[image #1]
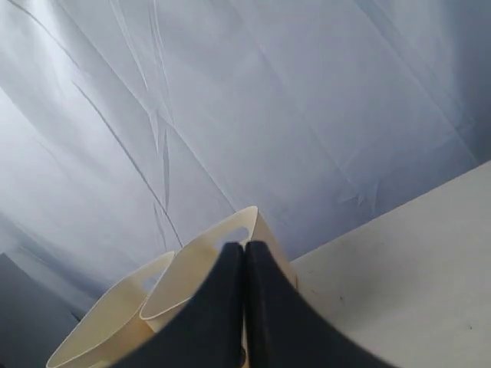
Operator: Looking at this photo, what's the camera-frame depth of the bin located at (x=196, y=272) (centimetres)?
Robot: 67.6
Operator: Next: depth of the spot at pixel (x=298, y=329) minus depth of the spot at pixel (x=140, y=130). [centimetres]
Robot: -77.6
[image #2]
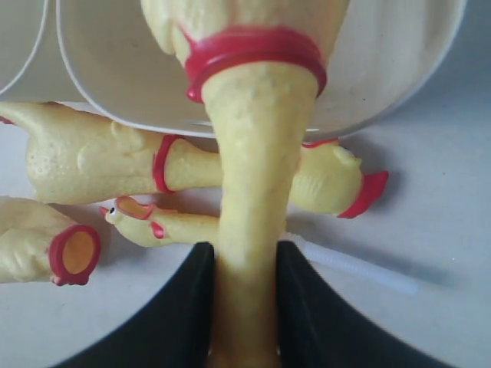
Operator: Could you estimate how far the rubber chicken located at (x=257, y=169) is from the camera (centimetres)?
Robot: 8.8
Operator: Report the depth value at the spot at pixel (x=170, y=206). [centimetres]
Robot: 33.7
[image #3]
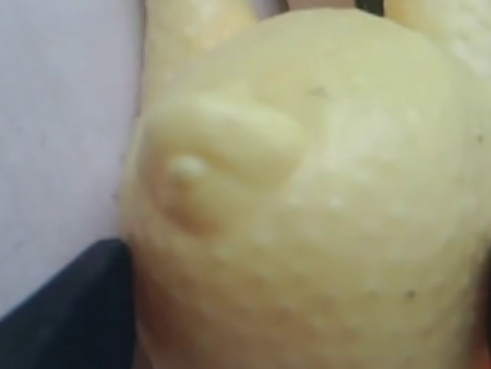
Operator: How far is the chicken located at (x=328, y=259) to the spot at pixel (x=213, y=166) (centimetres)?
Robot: 2.0
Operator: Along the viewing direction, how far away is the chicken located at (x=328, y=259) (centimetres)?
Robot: 9.6
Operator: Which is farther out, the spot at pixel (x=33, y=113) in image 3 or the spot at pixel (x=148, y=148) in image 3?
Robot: spot at pixel (x=33, y=113) in image 3
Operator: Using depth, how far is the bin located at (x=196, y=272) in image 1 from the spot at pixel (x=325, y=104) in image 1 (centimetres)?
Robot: 40.7
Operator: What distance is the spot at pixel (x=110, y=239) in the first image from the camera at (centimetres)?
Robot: 95.1
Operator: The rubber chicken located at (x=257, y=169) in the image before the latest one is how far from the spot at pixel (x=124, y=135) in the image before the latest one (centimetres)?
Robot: 20.7
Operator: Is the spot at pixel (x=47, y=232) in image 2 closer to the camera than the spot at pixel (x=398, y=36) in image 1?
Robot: yes
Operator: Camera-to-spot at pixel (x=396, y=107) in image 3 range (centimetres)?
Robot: 10.4
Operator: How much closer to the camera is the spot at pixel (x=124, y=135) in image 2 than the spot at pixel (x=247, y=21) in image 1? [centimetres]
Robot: 46.1
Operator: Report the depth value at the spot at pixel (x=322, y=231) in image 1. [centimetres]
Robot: 83.3
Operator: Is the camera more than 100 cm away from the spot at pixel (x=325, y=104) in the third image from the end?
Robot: no
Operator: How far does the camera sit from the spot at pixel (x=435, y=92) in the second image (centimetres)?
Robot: 26.0
